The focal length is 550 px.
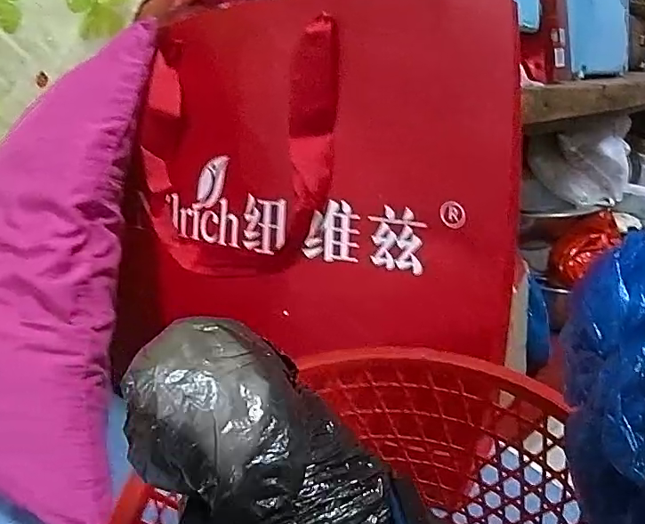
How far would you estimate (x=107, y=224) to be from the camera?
1.215 ft

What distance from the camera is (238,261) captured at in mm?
364

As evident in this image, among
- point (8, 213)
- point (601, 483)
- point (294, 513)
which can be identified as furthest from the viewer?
point (8, 213)

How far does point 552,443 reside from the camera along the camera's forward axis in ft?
0.819

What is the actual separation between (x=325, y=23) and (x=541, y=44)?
20.21 inches

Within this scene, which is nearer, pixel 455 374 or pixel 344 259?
pixel 455 374

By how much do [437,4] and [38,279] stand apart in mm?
296

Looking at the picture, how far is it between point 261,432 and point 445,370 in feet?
0.655

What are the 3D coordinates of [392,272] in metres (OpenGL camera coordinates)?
(0.041, -0.006, -0.316)

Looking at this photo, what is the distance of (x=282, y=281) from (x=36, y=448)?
0.206m

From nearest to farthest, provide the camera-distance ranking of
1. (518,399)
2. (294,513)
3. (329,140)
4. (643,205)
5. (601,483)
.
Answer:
(294,513), (601,483), (518,399), (329,140), (643,205)

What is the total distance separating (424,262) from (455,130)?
0.077 m

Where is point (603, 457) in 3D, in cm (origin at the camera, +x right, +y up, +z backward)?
(7.6, -4.9, -12.5)

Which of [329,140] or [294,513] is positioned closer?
[294,513]

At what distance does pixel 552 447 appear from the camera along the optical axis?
25.0cm

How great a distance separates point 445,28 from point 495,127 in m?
0.059

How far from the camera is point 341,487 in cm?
10.2

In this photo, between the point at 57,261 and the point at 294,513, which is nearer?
the point at 294,513

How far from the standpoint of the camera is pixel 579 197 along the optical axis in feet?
3.585

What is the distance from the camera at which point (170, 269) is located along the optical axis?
1.312 feet

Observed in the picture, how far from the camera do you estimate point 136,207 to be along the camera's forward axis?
1.291 ft

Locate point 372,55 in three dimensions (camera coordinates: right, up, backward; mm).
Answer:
(28, 117, -292)

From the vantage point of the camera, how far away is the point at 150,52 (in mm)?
369
